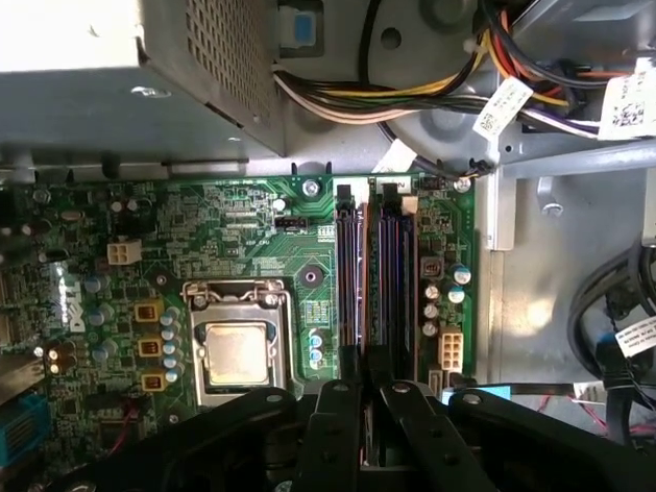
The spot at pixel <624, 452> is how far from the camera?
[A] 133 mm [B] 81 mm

[B] 81 mm

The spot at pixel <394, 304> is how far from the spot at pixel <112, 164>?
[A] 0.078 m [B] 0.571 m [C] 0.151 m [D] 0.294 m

[C] 0.151 m

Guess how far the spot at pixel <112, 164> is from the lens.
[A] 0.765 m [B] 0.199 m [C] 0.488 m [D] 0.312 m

[B] 0.199 m

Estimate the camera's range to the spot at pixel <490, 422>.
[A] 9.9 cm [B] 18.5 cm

[A] 9.9 cm

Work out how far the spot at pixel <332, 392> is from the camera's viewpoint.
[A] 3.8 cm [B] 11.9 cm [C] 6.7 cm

[B] 11.9 cm

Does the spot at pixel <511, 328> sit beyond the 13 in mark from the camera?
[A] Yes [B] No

[B] No

